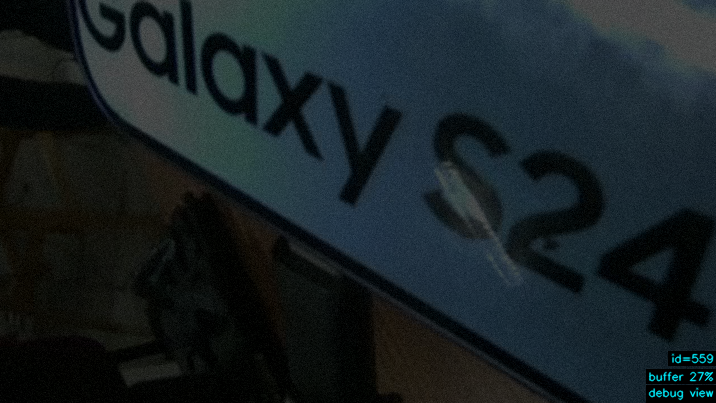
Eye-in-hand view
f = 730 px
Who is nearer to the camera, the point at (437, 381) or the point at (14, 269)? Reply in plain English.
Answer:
Looking at the point at (437, 381) and the point at (14, 269), what sits nearer the lens is the point at (437, 381).
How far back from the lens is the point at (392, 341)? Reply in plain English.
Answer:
The camera depth at the point at (392, 341) is 37.6 centimeters.
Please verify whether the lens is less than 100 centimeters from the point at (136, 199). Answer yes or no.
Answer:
no
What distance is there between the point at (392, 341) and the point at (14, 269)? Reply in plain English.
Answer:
The point at (392, 341) and the point at (14, 269) sit about 219.2 centimeters from each other.
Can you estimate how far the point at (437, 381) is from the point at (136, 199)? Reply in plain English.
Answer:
In the real scene, the point at (136, 199) and the point at (437, 381) are separated by 215.7 centimeters, point to point.
